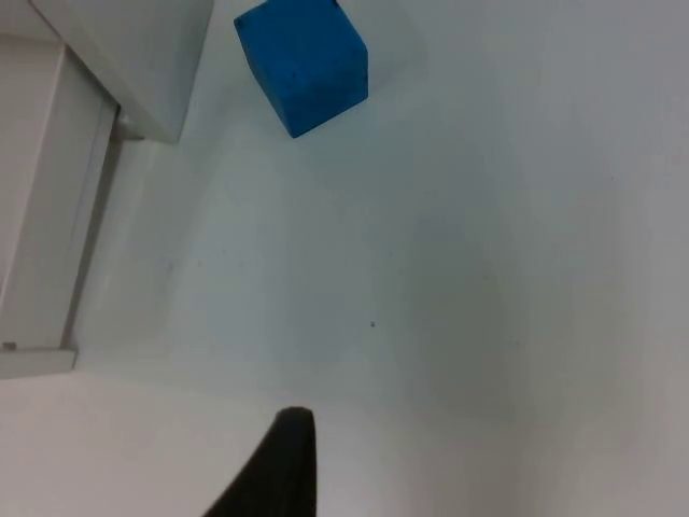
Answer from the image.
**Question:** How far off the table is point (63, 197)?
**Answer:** Its height is 2.1 inches.

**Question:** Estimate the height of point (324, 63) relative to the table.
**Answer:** Its height is 2.0 inches.

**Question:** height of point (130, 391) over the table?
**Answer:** It's 0.0 inches up.

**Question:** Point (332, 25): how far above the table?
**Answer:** It's 2.0 inches up.

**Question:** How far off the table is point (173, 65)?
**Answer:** Its height is 1.3 inches.

